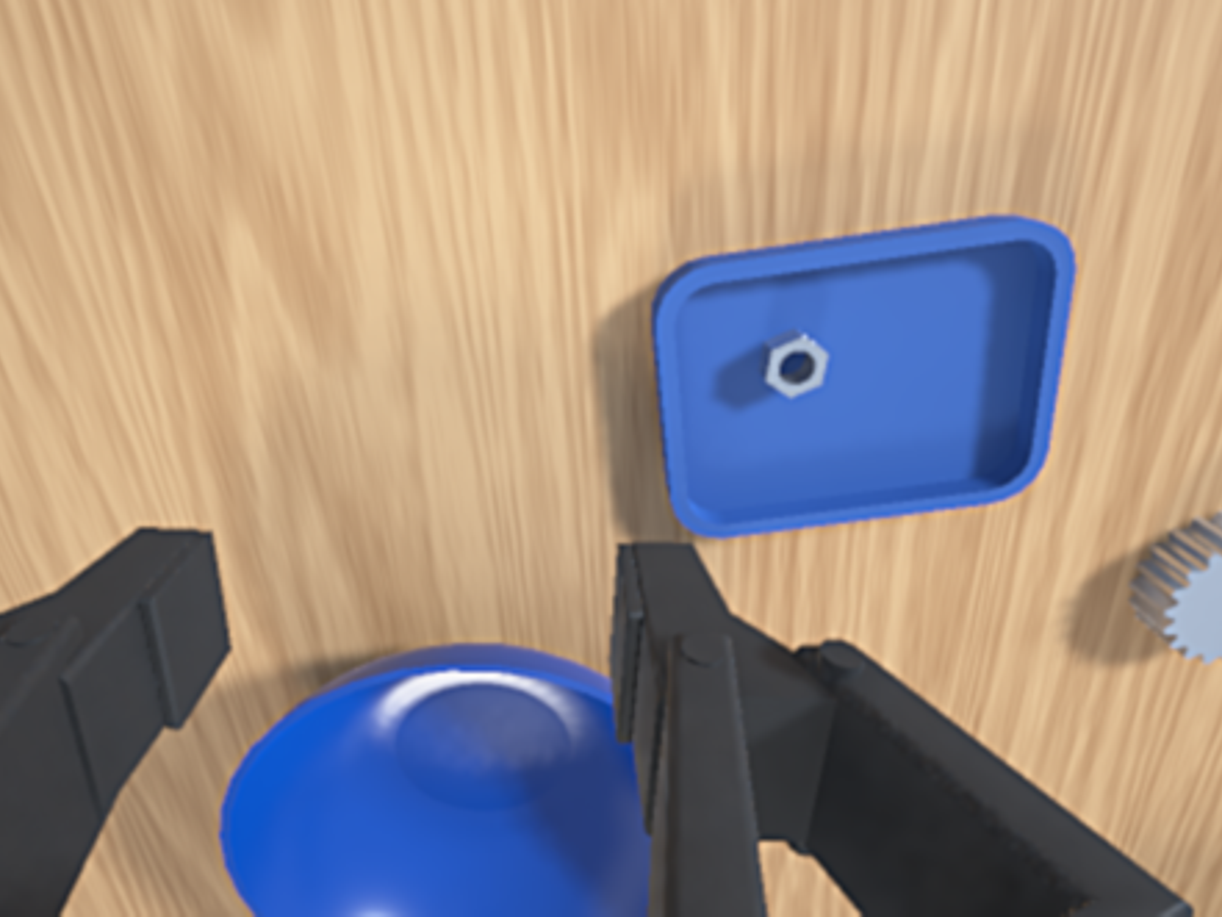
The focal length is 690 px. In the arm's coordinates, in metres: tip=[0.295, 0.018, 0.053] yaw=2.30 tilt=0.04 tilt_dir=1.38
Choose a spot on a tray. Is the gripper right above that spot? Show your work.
Tray: at (896, 378)
Where the gripper would land: (478, 351)
Offset right in the picture ≈ 0.126 m
Offset up in the picture ≈ -0.004 m
Picture right, in the arm's axes = (cos(yaw), sin(yaw)) = (cos(2.30), sin(2.30)) = (-0.666, 0.746)
Picture up, in the arm's axes = (-sin(yaw), cos(yaw)) = (-0.746, -0.666)
Move = offset right × picture right + offset up × picture up = 0.126 × (-0.666, 0.746) + (-0.004) × (-0.746, -0.666) = (-0.081, 0.097) m
New position = tip + move = (0.295, 0.018) + (-0.081, 0.097) = (0.214, 0.115) m
Length of the move = √((-0.081)² + 0.097²) = 0.126 m
Lined up (within 0.02 m)? 0.126 ≥ 0.02, so no
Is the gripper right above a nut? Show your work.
Nut: at (802, 372)
Where the gripper would land: (478, 351)
Offset right in the picture ≈ 0.096 m
Offset up in the picture ≈ -0.002 m
Picture right, in the arm's axes = (cos(yaw), sin(yaw)) = (cos(2.30), sin(2.30)) = (-0.666, 0.746)
Picture up, in the arm's axes = (-sin(yaw), cos(yaw)) = (-0.746, -0.666)
Move = offset right × picture right + offset up × picture up = 0.096 × (-0.666, 0.746) + (-0.002) × (-0.746, -0.666) = (-0.062, 0.073) m
New position = tip + move = (0.295, 0.018) + (-0.062, 0.073) = (0.233, 0.091) m
Length of the move = √((-0.062)² + 0.073²) = 0.096 m
Lined up (within 0.02 m)? 0.096 ≥ 0.02, so no
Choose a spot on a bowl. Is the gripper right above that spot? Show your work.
Bowl: at (441, 793)
Where the gripper would land: (478, 351)
Offset right in the picture ≈ -0.016 m
Offset up in the picture ≈ -0.183 m
Picture right, in the arm's axes = (cos(yaw), sin(yaw)) = (cos(2.30), sin(2.30)) = (-0.666, 0.746)
Picture up, in the arm's axes = (-sin(yaw), cos(yaw)) = (-0.746, -0.666)
Move = offset right × picture right + offset up × picture up = -0.016 × (-0.666, 0.746) + (-0.183) × (-0.746, -0.666) = (0.147, 0.110) m
New position = tip + move = (0.295, 0.018) + (0.147, 0.110) = (0.442, 0.128) m
Length of the move = √(0.147² + 0.110²) = 0.184 m
Lined up (within 0.02 m)? 0.184 ≥ 0.02, so no
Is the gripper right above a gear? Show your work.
Gear: at (1203, 588)
Where the gripper would land: (478, 351)
Offset right in the picture ≈ 0.236 m
Offset up in the picture ≈ -0.070 m
Picture right, in the arm's axes = (cos(yaw), sin(yaw)) = (cos(2.30), sin(2.30)) = (-0.666, 0.746)
Picture up, in the arm's axes = (-sin(yaw), cos(yaw)) = (-0.746, -0.666)
Move = offset right × picture right + offset up × picture up = 0.236 × (-0.666, 0.746) + (-0.070) × (-0.746, -0.666) = (-0.105, 0.223) m
New position = tip + move = (0.295, 0.018) + (-0.105, 0.223) = (0.190, 0.241) m
Length of the move = √((-0.105)² + 0.223²) = 0.246 m
Lined up (within 0.02 m)? 0.246 ≥ 0.02, so no
